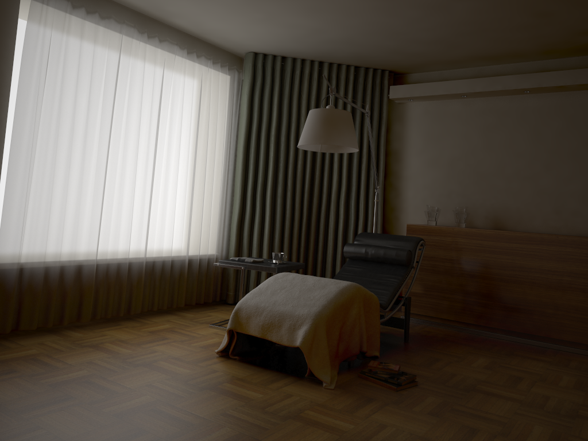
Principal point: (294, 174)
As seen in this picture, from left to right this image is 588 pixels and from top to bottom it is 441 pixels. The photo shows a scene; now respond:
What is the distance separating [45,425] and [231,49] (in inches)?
145

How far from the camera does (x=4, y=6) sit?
328cm

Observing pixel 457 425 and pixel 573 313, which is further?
pixel 573 313

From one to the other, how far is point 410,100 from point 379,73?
430 millimetres

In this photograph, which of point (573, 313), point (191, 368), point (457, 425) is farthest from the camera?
point (573, 313)

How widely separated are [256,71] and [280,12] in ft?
3.71

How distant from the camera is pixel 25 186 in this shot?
3.30 m

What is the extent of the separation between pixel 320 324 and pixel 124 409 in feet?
3.59

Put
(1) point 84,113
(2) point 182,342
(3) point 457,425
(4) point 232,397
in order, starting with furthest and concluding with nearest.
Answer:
(1) point 84,113, (2) point 182,342, (4) point 232,397, (3) point 457,425

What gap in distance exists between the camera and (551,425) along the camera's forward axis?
2443mm

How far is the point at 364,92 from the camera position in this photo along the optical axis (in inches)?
208

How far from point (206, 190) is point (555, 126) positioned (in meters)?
3.21

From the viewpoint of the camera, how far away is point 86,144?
366cm

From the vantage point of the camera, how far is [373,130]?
5232 millimetres

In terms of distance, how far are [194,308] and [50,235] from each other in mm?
1583

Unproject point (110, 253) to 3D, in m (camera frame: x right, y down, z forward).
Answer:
(-1.40, 0.60, 3.87)

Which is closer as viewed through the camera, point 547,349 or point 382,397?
point 382,397

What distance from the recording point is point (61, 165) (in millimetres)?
3544

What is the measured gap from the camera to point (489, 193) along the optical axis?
4801 mm

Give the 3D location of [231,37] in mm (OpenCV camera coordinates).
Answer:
(-565, -1249, 4597)

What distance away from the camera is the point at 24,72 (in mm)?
3310

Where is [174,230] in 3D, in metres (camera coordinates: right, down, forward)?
(-1.04, 0.48, 4.41)

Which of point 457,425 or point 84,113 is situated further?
point 84,113
